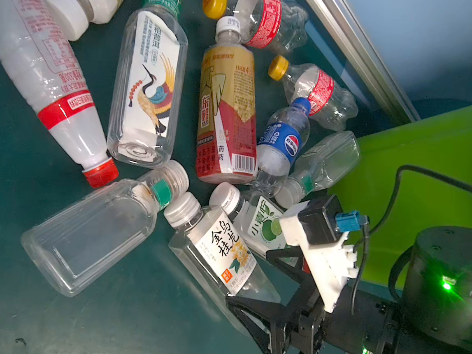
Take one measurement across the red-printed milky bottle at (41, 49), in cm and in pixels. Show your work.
Real span: about 5.2 cm
Edges: (5, 70), (64, 36)
Span in the image = sqrt((64 - 5)^2 + (70 - 36)^2) = 68 px
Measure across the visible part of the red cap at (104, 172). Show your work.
Real span: about 2.9 cm
Edges: (88, 181), (116, 167)
Span in the image = sqrt((116 - 88)^2 + (181 - 167)^2) = 31 px
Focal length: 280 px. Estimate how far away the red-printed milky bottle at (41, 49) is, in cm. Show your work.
Depth = focal length * real span / span in the image = 280 * 5.2 / 68 = 21.4 cm
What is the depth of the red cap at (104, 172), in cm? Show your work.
Depth = focal length * real span / span in the image = 280 * 2.9 / 31 = 26.2 cm
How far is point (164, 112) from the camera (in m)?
0.252
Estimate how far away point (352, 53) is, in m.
0.433
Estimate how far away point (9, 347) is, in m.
0.247
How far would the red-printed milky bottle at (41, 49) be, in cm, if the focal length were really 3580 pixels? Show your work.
Depth = focal length * real span / span in the image = 3580 * 5.2 / 68 = 273.8 cm
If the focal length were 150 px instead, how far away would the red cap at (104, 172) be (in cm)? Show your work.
Depth = focal length * real span / span in the image = 150 * 2.9 / 31 = 14.0 cm
